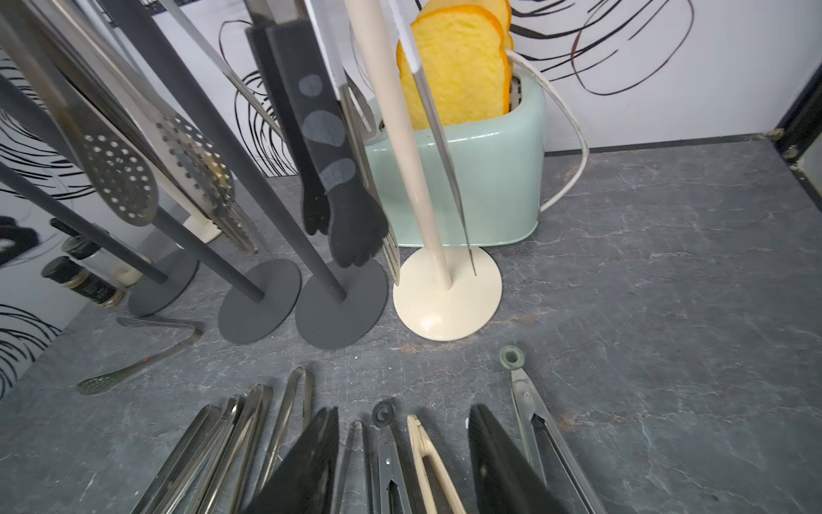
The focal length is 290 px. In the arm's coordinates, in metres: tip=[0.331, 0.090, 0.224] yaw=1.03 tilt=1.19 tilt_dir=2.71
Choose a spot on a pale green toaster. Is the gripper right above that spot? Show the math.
Pale green toaster: pixel (489, 178)
Where the gripper would land: (471, 483)
Error right in the image ≈ 0.065 m
Error up in the image ≈ 0.228 m
Image right, in the arm's axes = (cos(yaw), sin(yaw)) = (cos(1.03), sin(1.03)) = (0.515, 0.857)
Image up, in the arm's axes = (-sin(yaw), cos(yaw)) = (-0.857, 0.515)
Move = error right × image right + error up × image up = 0.065 × (0.515, 0.857) + 0.228 × (-0.857, 0.515) = (-0.162, 0.173) m
Target = tip + move = (0.331, 0.090) + (-0.162, 0.173) = (0.169, 0.263) m
Distance to move = √((-0.162)² + 0.173²) = 0.237 m
Lined up (within 0.02 m)? 0.237 ≥ 0.02, so no
